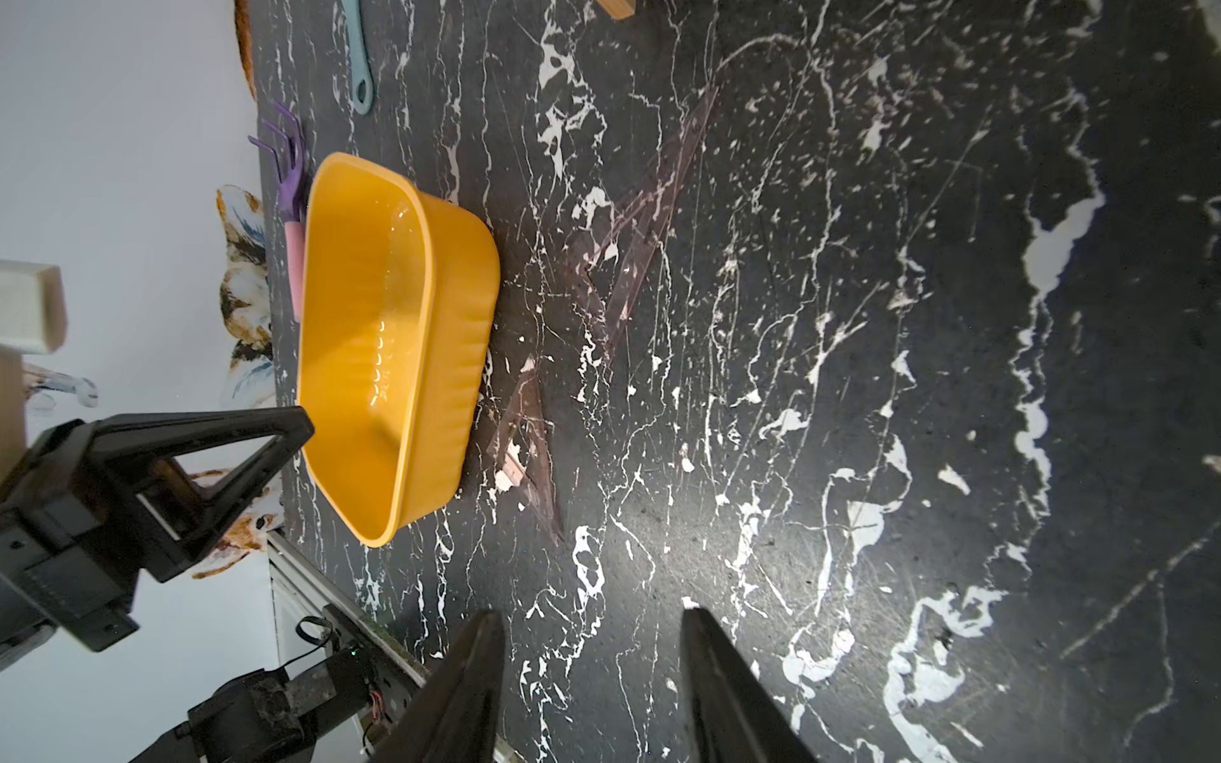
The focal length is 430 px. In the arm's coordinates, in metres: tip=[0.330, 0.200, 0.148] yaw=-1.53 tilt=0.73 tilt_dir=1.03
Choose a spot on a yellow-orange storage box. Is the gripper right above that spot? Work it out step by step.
Yellow-orange storage box: pixel (456, 298)
Where the gripper would land: (769, 476)
Offset right in the picture ≈ -0.182 m
Offset up in the picture ≈ 0.087 m
Picture right, in the arm's axes = (cos(yaw), sin(yaw)) = (cos(-1.53), sin(-1.53)) = (0.041, -0.999)
Picture up, in the arm's axes = (-sin(yaw), cos(yaw)) = (0.999, 0.041)
Move = offset right × picture right + offset up × picture up = -0.182 × (0.041, -0.999) + 0.087 × (0.999, 0.041) = (0.079, 0.185) m
Target = tip + move = (0.330, 0.200) + (0.079, 0.185) = (0.409, 0.385) m
Distance to move = √(0.079² + 0.185²) = 0.201 m
Lined up (within 0.02 m)? 0.201 ≥ 0.02, so no
